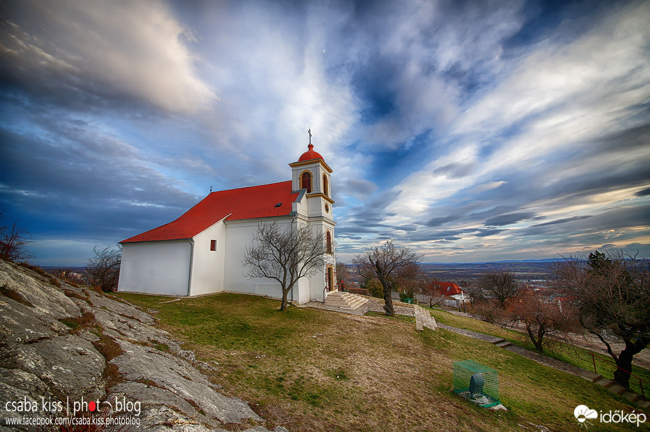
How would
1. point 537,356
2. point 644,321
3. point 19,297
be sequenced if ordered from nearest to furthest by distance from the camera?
point 19,297 → point 644,321 → point 537,356

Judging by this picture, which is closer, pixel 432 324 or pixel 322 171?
pixel 432 324

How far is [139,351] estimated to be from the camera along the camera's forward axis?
4883 mm

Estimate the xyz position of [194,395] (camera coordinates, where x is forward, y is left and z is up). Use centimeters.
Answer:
(414, 226, -312)

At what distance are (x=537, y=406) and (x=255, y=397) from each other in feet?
30.9

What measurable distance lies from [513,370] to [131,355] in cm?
1544

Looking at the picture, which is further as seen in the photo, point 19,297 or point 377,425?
point 377,425

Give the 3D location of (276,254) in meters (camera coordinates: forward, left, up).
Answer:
(19.08, 3.93, -3.09)

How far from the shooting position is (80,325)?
4520 millimetres

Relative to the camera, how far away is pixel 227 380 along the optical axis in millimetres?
6047

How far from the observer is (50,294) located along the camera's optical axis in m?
5.07

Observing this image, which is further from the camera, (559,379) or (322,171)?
(322,171)

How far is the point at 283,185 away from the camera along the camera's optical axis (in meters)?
24.0

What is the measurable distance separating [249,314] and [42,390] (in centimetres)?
1226

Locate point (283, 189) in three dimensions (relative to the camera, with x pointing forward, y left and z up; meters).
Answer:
(23.42, 4.06, 2.60)

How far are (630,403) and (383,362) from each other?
11.0 m

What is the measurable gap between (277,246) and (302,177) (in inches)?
325

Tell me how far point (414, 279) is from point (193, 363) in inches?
1421

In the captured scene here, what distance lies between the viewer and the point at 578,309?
43.1 ft

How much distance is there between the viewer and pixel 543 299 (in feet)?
55.2

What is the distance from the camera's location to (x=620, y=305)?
35.2ft

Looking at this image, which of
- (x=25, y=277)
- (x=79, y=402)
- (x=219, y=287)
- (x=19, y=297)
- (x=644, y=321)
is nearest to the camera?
(x=79, y=402)

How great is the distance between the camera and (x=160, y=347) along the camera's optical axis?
249 inches
